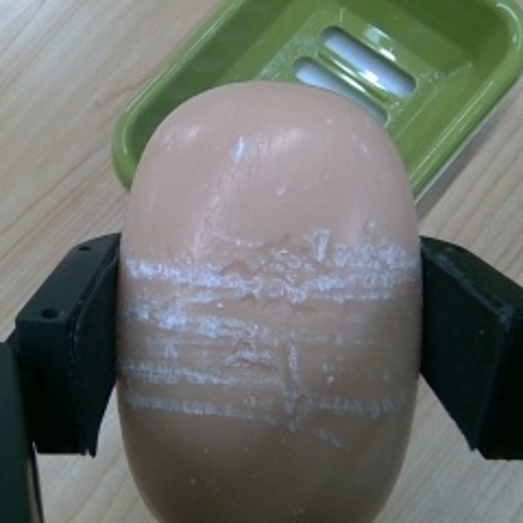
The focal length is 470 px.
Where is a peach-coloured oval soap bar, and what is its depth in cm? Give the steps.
Pixel: (269, 354)
Edges: (118, 302), (419, 302)
Apparent span = 419 - 118 = 301 px
True span: about 5.1 cm
Depth = focal length * true span / apparent span = 470 * 5.1 / 301 = 8.0 cm
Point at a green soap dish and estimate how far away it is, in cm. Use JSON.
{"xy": [421, 59], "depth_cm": 18.1}
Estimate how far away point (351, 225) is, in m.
0.07
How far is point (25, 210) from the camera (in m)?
0.20
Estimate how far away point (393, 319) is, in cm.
7.6
